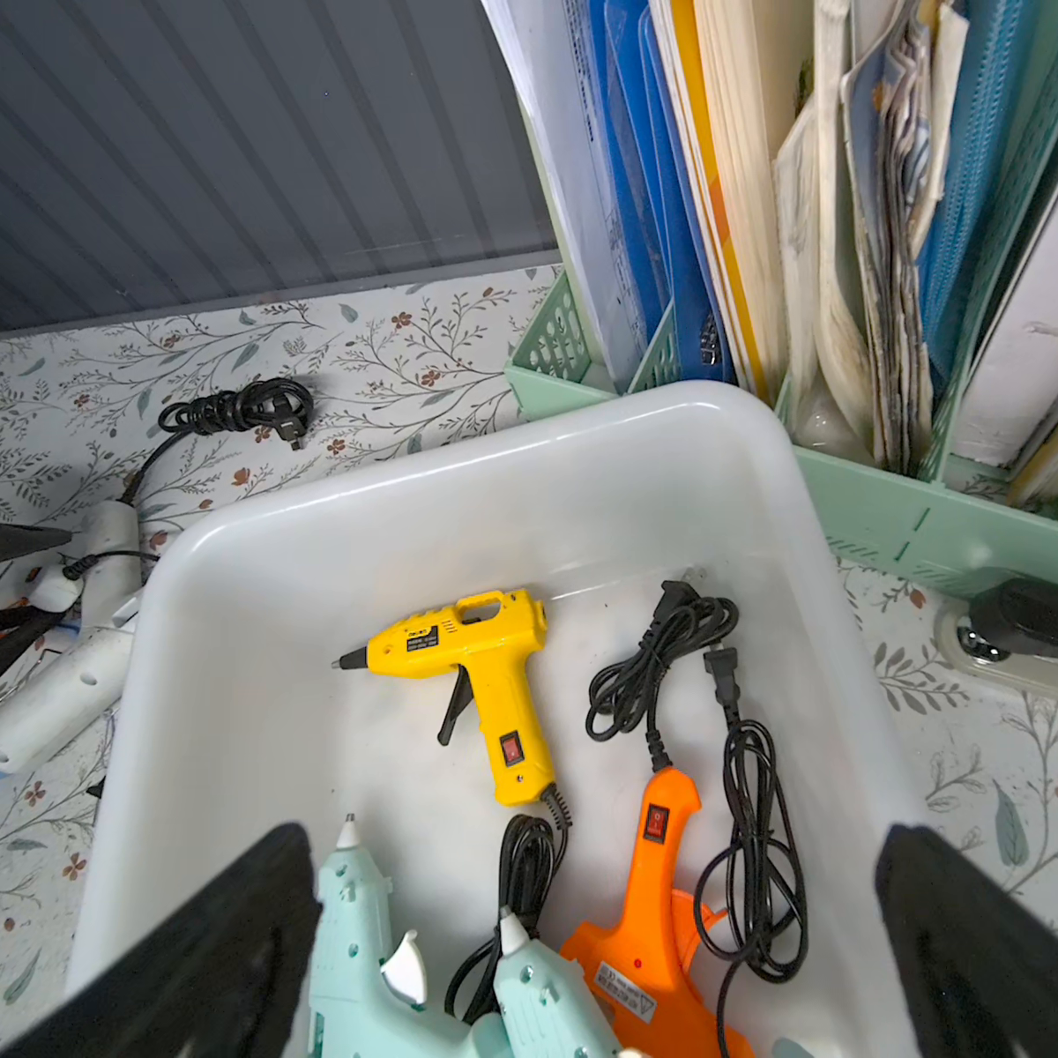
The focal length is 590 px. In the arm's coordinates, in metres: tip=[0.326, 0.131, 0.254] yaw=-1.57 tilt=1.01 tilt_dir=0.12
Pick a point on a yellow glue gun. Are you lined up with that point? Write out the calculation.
Yellow glue gun: at (471, 641)
Spot straight below the gripper: (695, 883)
Offset right in the image ~ -0.120 m
Offset up in the image ~ 0.113 m
Image right, in the arm's axes = (cos(yaw), sin(yaw)) = (cos(-1.57), sin(-1.57)) = (0.001, -1.000)
Image up, in the arm's axes = (-sin(yaw), cos(yaw)) = (1.000, 0.001)
Move = offset right * image right + offset up * image up = -0.120 * (0.001, -1.000) + 0.113 * (1.000, 0.001) = (0.113, 0.120) m
Target = tip + move = (0.326, 0.131) + (0.113, 0.120) = (0.439, 0.251) m
Length of the move = sqrt(0.113**2 + 0.120**2) = 0.165 m
Lined up (within 0.02 m)? 0.165 >= 0.02, so no
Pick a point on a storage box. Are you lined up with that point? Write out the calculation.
Storage box: at (653, 487)
Spot straight below the gripper: (695, 883)
Offset right in the image ~ -0.006 m
Offset up in the image ~ 0.171 m
Image right, in the arm's axes = (cos(yaw), sin(yaw)) = (cos(-1.57), sin(-1.57)) = (0.001, -1.000)
Image up, in the arm's axes = (-sin(yaw), cos(yaw)) = (1.000, 0.001)
Move = offset right * image right + offset up * image up = -0.006 * (0.001, -1.000) + 0.171 * (1.000, 0.001) = (0.171, 0.006) m
Target = tip + move = (0.326, 0.131) + (0.171, 0.006) = (0.497, 0.137) m
Length of the move = sqrt(0.171**2 + 0.006**2) = 0.171 m
Lined up (within 0.02 m)? 0.171 >= 0.02, so no
